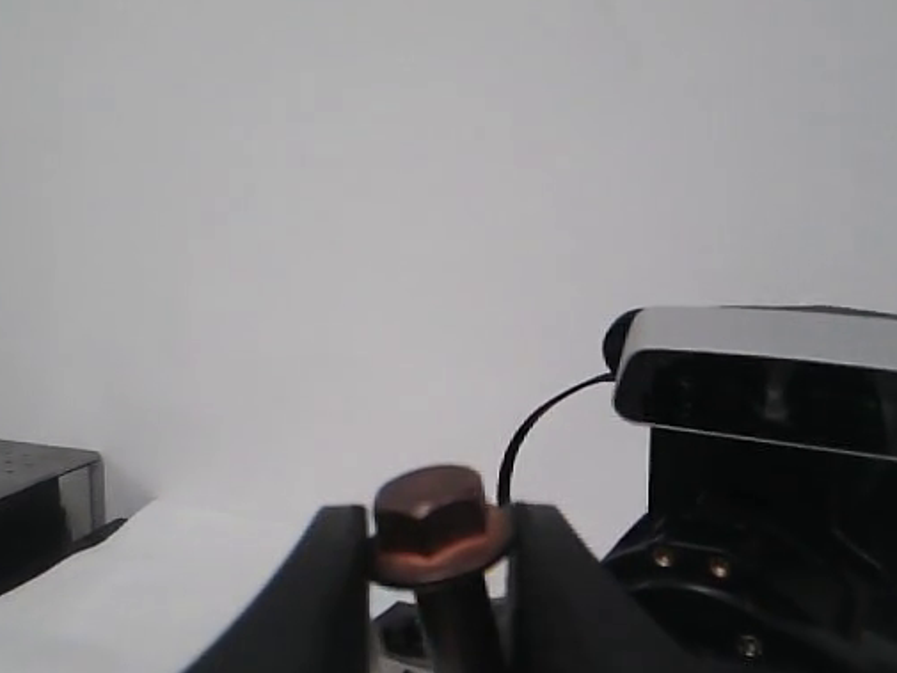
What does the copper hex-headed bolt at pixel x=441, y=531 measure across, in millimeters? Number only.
16

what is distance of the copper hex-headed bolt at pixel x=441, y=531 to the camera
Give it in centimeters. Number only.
10.4

